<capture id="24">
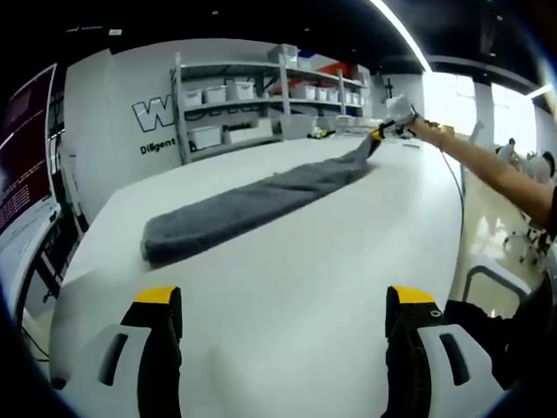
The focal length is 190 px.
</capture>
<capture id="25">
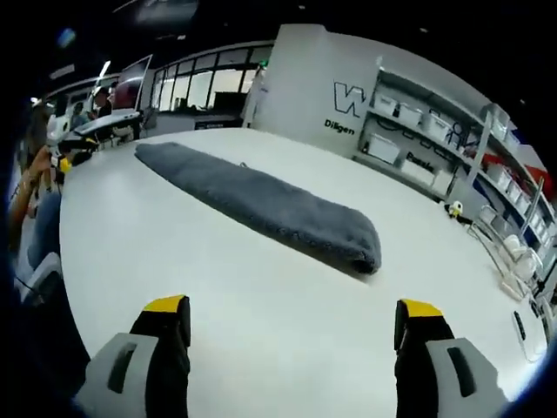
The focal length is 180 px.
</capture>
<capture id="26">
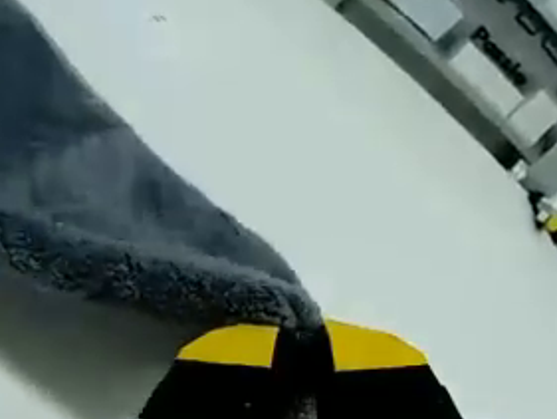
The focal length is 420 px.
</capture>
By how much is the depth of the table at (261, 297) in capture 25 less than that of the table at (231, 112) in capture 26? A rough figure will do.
7 inches

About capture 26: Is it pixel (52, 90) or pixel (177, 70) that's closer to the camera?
pixel (52, 90)

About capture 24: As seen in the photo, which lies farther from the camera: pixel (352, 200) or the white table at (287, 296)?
pixel (352, 200)

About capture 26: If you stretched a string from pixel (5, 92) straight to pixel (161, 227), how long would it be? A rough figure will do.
4 inches

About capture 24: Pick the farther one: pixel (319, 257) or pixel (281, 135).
pixel (281, 135)

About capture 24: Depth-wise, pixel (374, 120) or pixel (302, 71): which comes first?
pixel (374, 120)

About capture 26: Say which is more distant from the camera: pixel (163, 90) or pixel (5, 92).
pixel (163, 90)

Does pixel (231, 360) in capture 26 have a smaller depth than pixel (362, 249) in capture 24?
yes

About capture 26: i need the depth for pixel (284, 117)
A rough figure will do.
16 inches

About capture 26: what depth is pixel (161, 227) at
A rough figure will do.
8 inches

